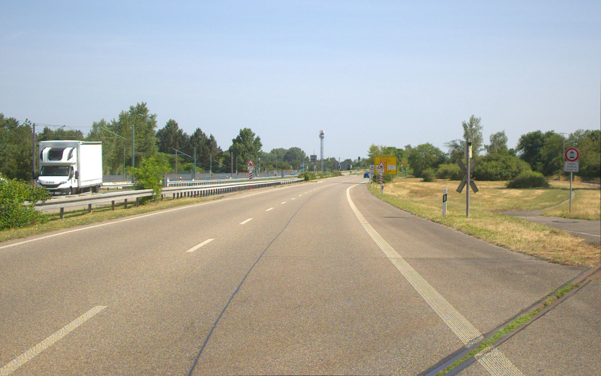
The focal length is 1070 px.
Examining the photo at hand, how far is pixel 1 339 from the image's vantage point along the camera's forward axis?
29.5ft

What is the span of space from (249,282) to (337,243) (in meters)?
7.28

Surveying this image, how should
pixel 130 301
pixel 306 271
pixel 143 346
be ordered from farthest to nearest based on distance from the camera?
pixel 306 271 → pixel 130 301 → pixel 143 346

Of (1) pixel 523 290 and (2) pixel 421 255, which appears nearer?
(1) pixel 523 290

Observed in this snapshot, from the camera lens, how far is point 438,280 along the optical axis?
45.1 ft

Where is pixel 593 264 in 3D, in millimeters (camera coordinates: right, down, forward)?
(4455, 1208, 16173)

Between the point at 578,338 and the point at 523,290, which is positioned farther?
the point at 523,290

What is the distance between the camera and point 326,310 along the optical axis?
1078cm

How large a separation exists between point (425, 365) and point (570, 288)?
5497mm

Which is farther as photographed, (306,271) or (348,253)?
(348,253)

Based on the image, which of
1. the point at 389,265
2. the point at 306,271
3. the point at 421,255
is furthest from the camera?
the point at 421,255

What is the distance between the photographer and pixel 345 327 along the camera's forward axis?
9.73m

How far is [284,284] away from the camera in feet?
43.3

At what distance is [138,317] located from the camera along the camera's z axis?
10.3m

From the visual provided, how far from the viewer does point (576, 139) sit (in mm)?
44667

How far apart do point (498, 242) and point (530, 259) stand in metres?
4.28

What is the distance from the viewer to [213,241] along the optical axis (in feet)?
68.0

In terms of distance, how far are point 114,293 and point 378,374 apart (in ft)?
17.7

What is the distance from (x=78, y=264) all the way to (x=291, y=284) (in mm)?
3946

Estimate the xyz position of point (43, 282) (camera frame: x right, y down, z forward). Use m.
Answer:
(-3.18, 1.21, 13.35)

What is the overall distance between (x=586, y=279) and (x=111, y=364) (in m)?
7.86

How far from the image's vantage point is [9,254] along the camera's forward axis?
677 inches

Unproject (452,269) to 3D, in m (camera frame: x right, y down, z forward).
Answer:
(2.19, 1.21, 15.24)
